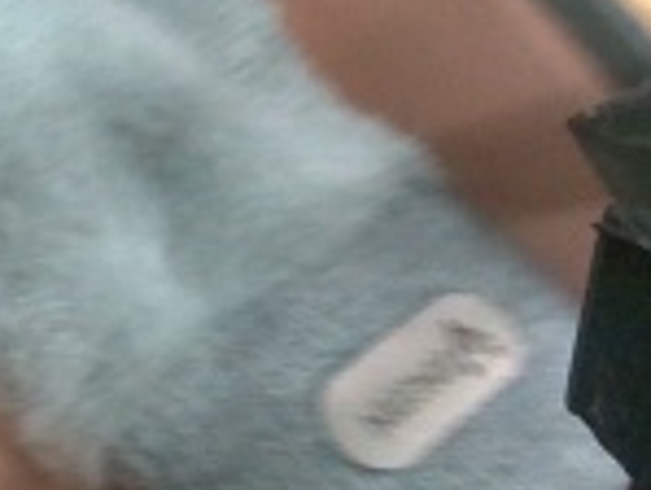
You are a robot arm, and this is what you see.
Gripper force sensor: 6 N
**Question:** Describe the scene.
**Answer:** A fluffy, pale blue-grey fabric item fills much of the view, with a pale rounded tag bearing dark, unreadable markings on it. A blurry brown surface shows behind it, and black parts, probably of the gripper, are at the right edge.

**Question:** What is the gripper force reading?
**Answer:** The gripper force sensor reads 6 N.

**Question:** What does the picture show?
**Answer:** It shows a blurry close-up of a fuzzy blue-grey item with a pale, rounded tag on it, beside a black part at the right edge.

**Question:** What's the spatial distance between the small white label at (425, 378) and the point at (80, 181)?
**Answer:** They're about 60mm apart.

